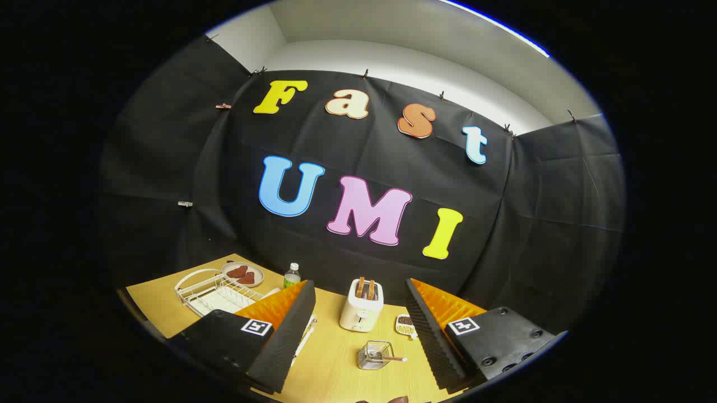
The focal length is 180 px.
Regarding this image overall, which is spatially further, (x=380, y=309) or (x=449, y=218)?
(x=449, y=218)

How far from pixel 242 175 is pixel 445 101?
1.294 metres

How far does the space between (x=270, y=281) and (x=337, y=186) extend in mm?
601

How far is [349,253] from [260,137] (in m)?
0.851

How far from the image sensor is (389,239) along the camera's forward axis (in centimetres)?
86.3

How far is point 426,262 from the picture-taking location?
881 millimetres

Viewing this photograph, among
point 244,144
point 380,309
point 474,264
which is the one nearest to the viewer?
point 380,309

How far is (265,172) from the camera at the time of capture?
82.0 cm

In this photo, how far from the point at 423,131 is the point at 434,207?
0.470 meters

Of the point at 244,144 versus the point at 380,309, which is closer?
the point at 380,309

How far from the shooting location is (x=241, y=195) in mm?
820

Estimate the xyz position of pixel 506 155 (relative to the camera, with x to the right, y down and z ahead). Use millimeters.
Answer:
(949, -404, 898)

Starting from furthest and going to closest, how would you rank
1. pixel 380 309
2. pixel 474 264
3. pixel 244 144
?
pixel 474 264 → pixel 244 144 → pixel 380 309

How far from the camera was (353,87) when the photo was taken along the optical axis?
84.6 cm

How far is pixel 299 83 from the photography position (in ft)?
2.709

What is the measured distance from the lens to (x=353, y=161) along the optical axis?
850 mm

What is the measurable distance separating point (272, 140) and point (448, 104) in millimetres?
1067

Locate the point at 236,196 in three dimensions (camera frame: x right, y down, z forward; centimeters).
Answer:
(-68.4, -7.5, 81.9)

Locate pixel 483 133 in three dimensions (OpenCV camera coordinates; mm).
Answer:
(765, -551, 890)

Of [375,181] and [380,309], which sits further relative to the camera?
[375,181]

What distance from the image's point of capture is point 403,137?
0.863 meters

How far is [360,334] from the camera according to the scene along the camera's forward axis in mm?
505

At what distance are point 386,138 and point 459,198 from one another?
52.4cm
